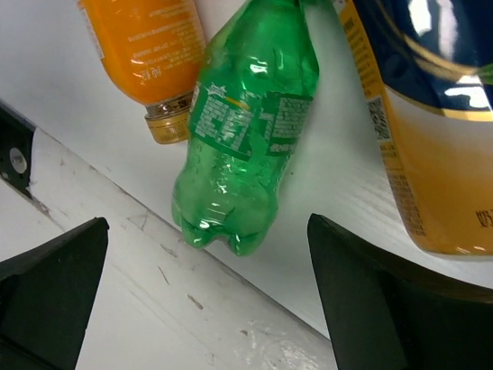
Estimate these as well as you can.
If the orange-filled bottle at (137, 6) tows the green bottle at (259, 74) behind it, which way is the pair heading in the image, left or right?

left

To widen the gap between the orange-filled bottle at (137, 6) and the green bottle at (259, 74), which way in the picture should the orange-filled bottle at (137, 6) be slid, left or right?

left

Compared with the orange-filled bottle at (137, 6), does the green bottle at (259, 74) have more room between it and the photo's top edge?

yes

